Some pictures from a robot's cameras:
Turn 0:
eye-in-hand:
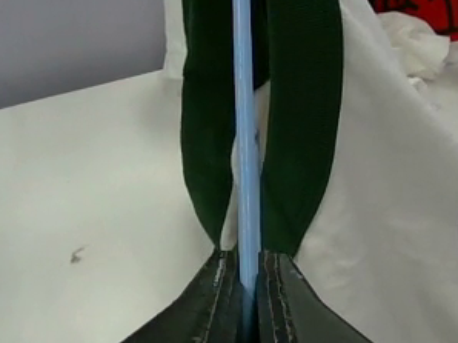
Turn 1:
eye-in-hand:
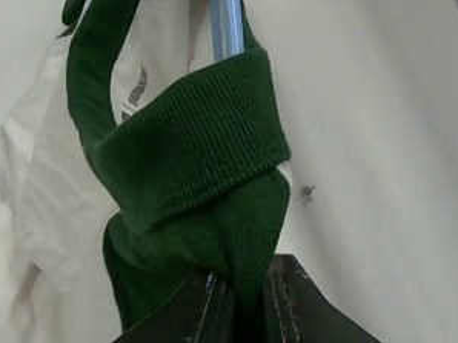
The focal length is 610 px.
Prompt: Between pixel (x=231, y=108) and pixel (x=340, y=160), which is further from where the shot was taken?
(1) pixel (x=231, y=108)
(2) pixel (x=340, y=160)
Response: (2) pixel (x=340, y=160)

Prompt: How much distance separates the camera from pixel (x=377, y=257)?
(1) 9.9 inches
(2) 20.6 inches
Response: (2) 20.6 inches

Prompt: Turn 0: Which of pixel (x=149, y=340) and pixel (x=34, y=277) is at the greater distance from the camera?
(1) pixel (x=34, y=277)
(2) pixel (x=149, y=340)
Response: (1) pixel (x=34, y=277)

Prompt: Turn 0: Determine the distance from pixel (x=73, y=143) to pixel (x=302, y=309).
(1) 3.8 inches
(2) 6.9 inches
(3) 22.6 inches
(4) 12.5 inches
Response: (3) 22.6 inches

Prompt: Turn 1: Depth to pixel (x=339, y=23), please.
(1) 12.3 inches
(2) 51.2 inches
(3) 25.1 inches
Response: (3) 25.1 inches

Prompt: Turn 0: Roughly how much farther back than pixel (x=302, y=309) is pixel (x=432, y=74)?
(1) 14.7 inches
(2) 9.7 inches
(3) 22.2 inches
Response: (3) 22.2 inches

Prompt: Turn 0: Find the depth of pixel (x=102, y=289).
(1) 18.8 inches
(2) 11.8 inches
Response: (1) 18.8 inches

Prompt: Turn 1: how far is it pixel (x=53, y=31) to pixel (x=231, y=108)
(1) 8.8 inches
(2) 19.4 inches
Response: (2) 19.4 inches

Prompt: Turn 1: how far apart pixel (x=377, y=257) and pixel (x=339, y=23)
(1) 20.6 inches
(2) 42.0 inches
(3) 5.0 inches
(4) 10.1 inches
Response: (4) 10.1 inches

